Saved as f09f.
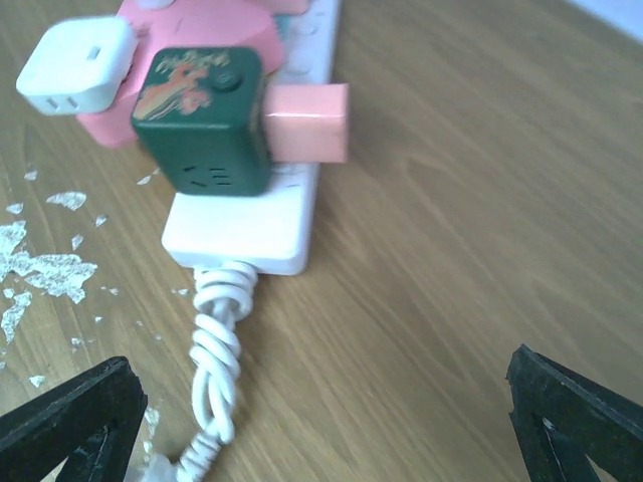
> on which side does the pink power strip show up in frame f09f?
left
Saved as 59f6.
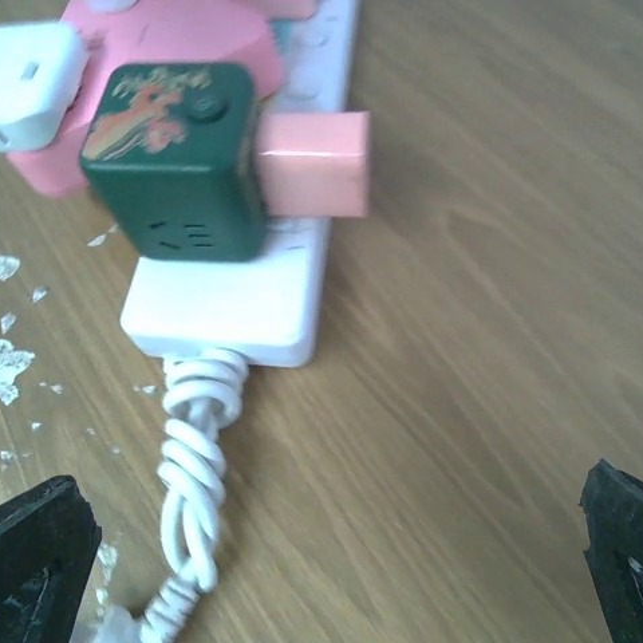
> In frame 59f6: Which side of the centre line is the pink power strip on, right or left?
left
